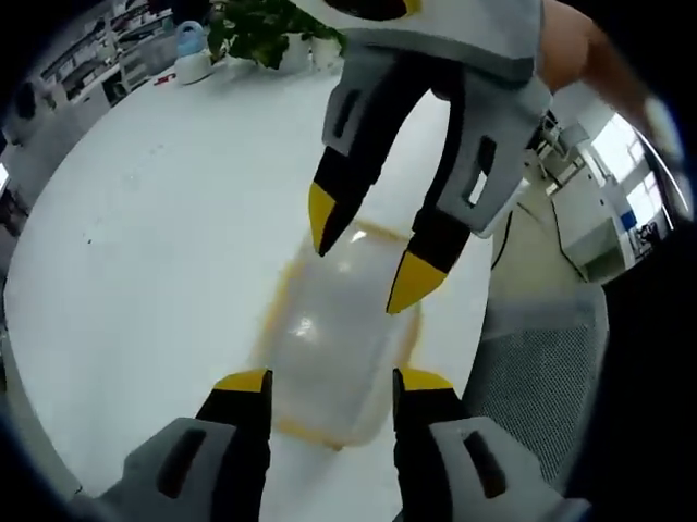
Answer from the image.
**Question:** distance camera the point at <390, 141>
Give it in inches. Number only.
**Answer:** 4.2

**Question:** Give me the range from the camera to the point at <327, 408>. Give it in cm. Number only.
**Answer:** 19.8

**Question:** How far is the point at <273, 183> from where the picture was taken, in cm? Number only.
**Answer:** 28.8

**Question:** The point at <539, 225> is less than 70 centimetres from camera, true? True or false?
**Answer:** false

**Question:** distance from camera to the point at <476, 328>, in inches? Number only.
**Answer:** 10.0

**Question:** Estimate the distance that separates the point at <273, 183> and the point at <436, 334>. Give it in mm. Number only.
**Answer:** 280

